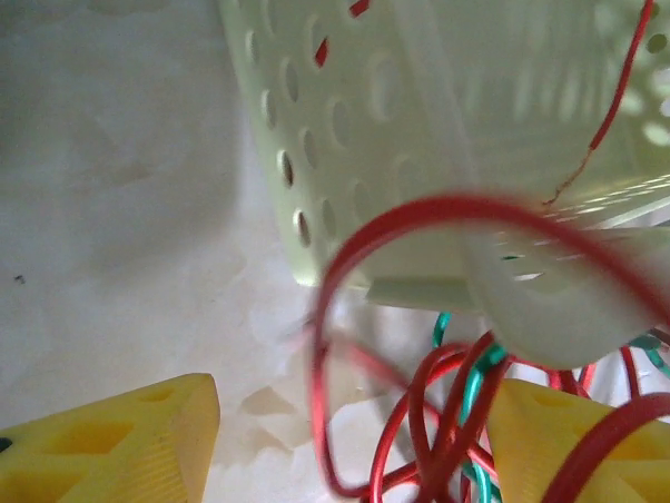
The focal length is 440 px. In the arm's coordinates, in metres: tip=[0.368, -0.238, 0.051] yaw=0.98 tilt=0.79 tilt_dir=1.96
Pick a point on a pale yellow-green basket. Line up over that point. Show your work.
Pale yellow-green basket: at (445, 102)
Spot straight below the gripper: (291, 379)
Error right in the picture ~ -0.016 m, after correcting for the viewing angle (in raw pixels, the point is right of the landing spot)
Error up in the picture ~ 0.041 m
Picture right, in the arm's axes = (cos(yaw), sin(yaw)) = (cos(0.98), sin(0.98)) = (0.557, 0.830)
Picture up, in the arm's axes = (-sin(yaw), cos(yaw)) = (-0.830, 0.557)
Move = error right * picture right + error up * picture up = -0.016 * (0.557, 0.830) + 0.041 * (-0.830, 0.557) = (-0.043, 0.010) m
Goal = tip + move = (0.368, -0.238) + (-0.043, 0.010) = (0.325, -0.228) m
Length of the move = sqrt((-0.043)**2 + 0.010**2) = 0.044 m
Lined up before moving (within 0.02 m)? 0.044 >= 0.02, so no
